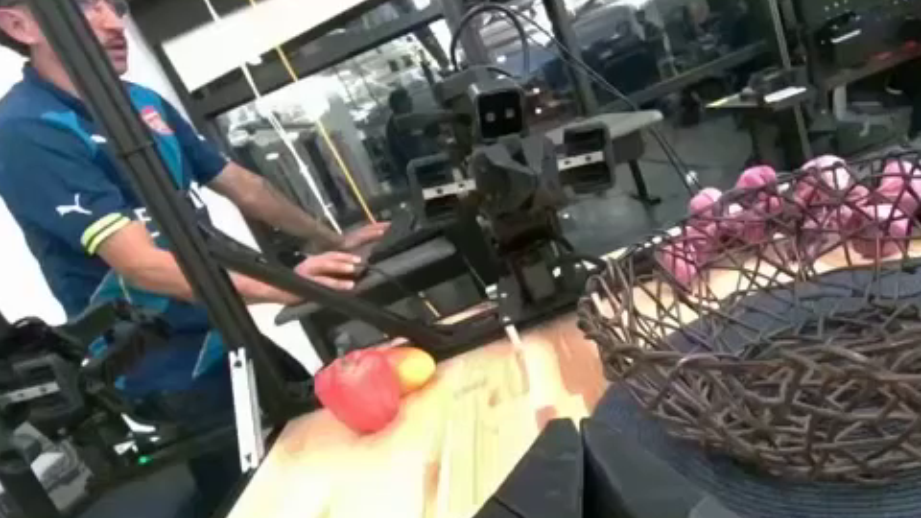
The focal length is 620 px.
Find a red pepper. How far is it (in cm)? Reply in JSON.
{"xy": [357, 390], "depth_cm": 62.9}
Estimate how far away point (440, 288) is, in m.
1.139
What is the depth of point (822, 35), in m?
2.090
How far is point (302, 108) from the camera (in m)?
3.541
